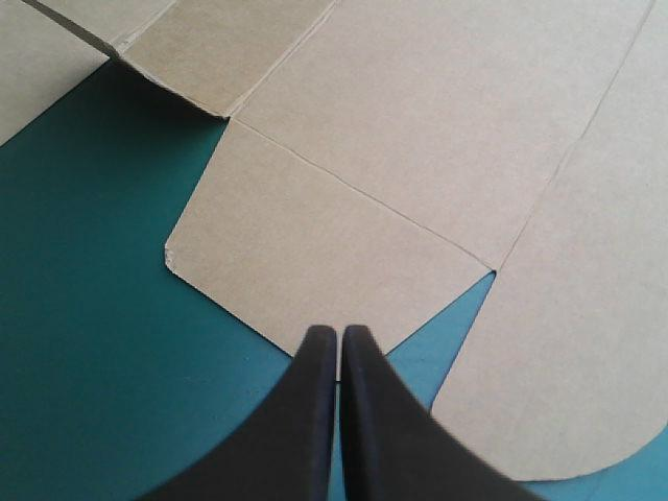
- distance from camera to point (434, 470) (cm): 6.6
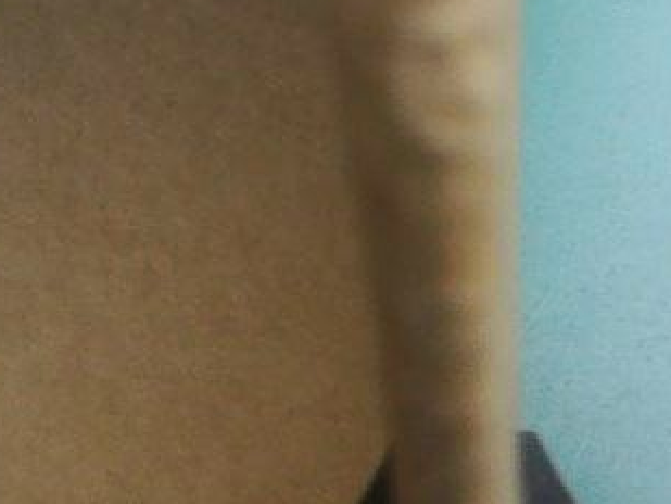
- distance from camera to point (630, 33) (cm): 44.8
